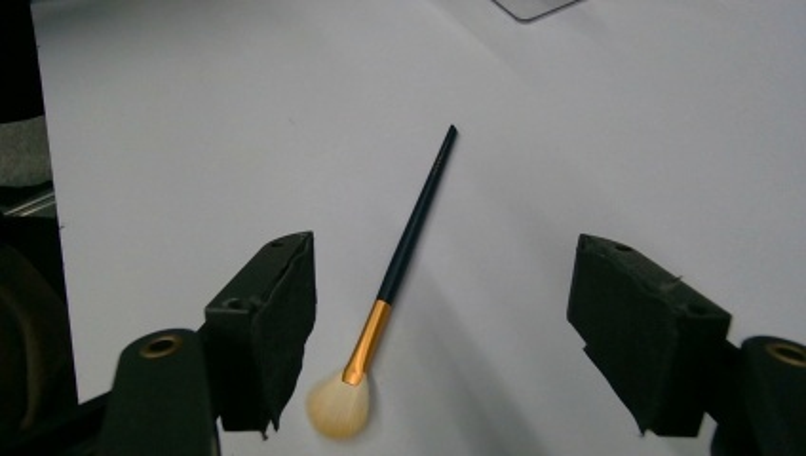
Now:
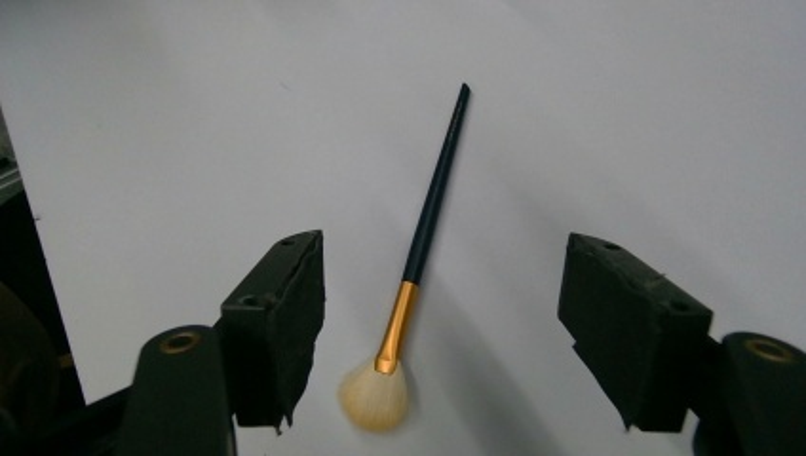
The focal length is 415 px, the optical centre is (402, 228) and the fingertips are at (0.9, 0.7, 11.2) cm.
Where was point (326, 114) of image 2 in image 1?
[325, 146]
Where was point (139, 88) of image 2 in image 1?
[167, 116]
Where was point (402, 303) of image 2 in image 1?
[373, 320]
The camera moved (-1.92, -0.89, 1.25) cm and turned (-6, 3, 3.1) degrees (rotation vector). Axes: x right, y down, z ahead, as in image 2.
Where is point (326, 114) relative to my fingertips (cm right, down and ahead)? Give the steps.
Match in image 1: (325, 146)
Lens distortion: small
Corrected for the turn = (325, 146) rotated by (6, -3, -3.1) degrees = (294, 104)
Parallax in x = 294 - 326 = -32 px
Pixels from centre = 294 - 402 = -108 px
Depth = (focal length × move right - pixels from centre × move ahead) / parallax = (415 × (-1.92) - (-108) × 1.25) / (-32) = (-796.8 - (-135)) / (-32) = -661.8 / (-32) = 20.7 cm
Right of the camera = (x - centre x) × depth / focal length = (326 - 402) × 20.7 / 415 = -3.8 cm
Down from the camera = (y - centre y) × depth / focal length = (114 - 228) × 20.7 / 415 = -5.7 cm
From the fingertips = (right, down, depth) - fingertips = (-3.8, -5.7, 20.7) - (0.9, 0.7, 11.2) = (-4.7, -6.4, 9.5) cm
Would the fingertips close on that exact spot? no
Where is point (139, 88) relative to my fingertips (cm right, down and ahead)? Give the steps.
Match in image 1: (167, 116)
Lens distortion: small
Corrected for the turn = (167, 116) rotated by (6, -3, -3.1) degrees = (121, 78)
Parallax in x = 121 - 139 = -18 px
Pixels from centre = 121 - 402 = -281 px
Depth = (focal length × move right - pixels from centre × move ahead) / parallax = (415 × (-1.92) - (-281) × 1.25) / (-18) = (-796.8 - (-351.25)) / (-18) = -445.55 / (-18) = 24.8 cm
Right of the camera ≈ -15.9 cm
Down from the camera ≈ -8.5 cm
From the fingertips = (right, down, depth) - fingertips = (-15.9, -8.5, 24.8) - (0.9, 0.7, 11.2) = (-16.8, -9.2, 13.6) cm
Would the fingertips close on that exact spot? no
